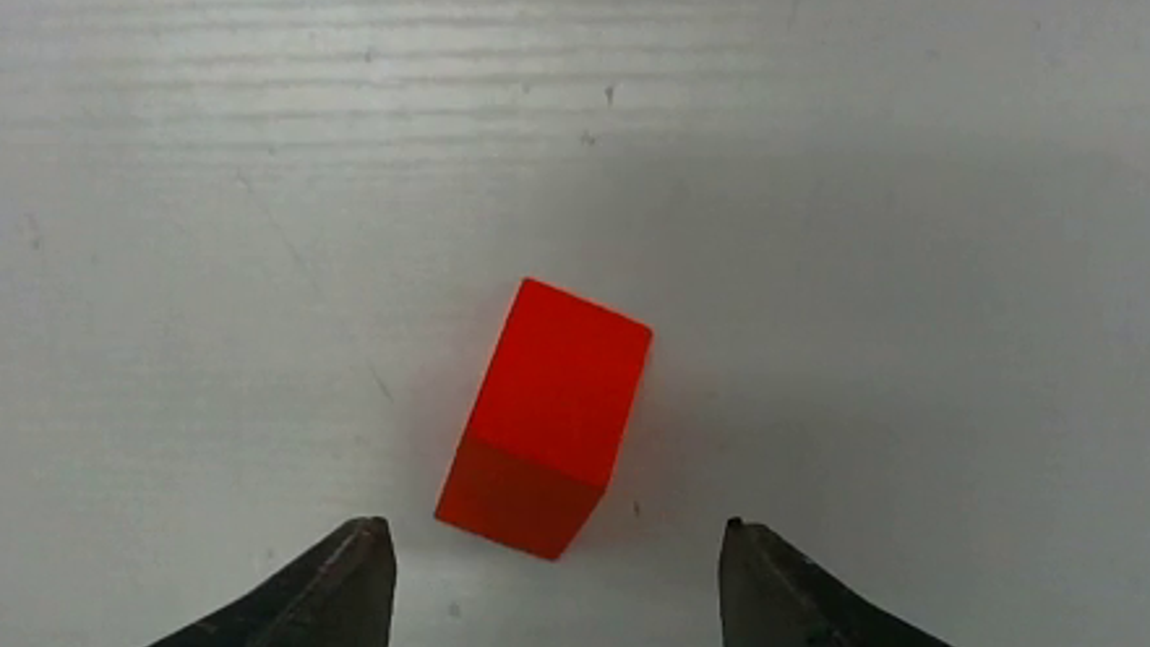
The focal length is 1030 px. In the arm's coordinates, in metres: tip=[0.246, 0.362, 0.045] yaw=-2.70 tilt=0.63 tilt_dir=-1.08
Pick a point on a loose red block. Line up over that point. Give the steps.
Loose red block: pixel (548, 416)
Where the gripper would land: (558, 502)
Offset right in the image ≈ -0.001 m
Offset up in the image ≈ 0.014 m
Image right, in the arm's axes = (cos(yaw), sin(yaw)) = (cos(-2.70), sin(-2.70)) = (-0.904, -0.427)
Image up, in the arm's axes = (-sin(yaw), cos(yaw)) = (0.427, -0.904)
Move = offset right * image right + offset up * image up = -0.001 * (-0.904, -0.427) + 0.014 * (0.427, -0.904) = (0.007, -0.012) m
Goal = tip + move = (0.246, 0.362) + (0.007, -0.012) = (0.253, 0.350) m
Distance to move = sqrt(0.007^2 + (-0.012)^2) = 0.014 m
Lined up to begin with (within 0.02 m)? 0.014 < 0.02, so yes
